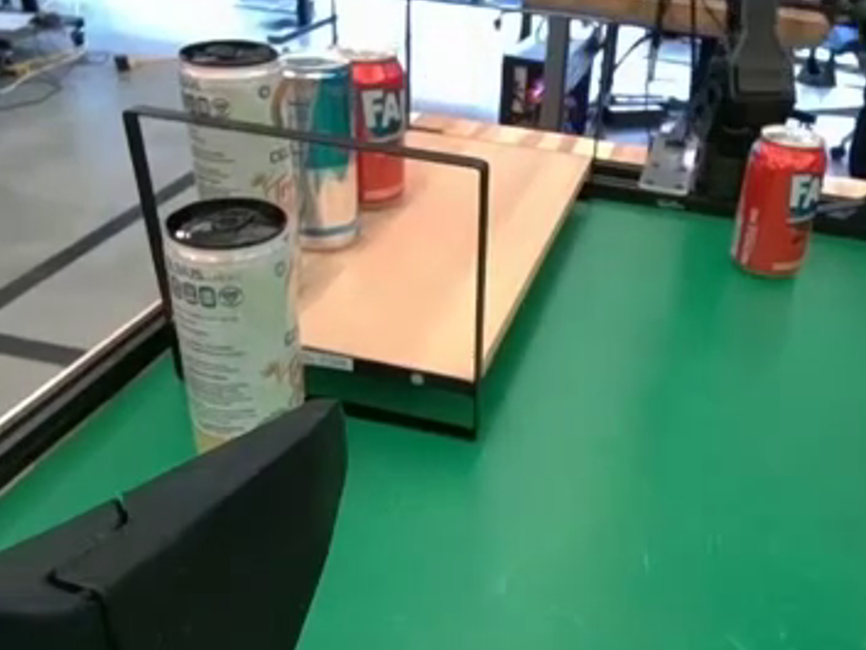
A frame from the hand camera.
[request] Sanity check: how long is the red can at [786, 165] really? I need it in centimetres.
[reply] 12.4 cm
[request] Estimate the red can at [786, 165]'s real width, not how big it looks in the image. I need it in centimetres.
[reply] 6.1 cm
[request] Of the blue can at [312, 101] and the white can at [226, 244], which is a longer way from the camera?
[reply] The blue can
[request] Checking: how far is the blue can at [312, 101] from the white can at [226, 244]? I need it in centimetres.
[reply] 20.3 cm
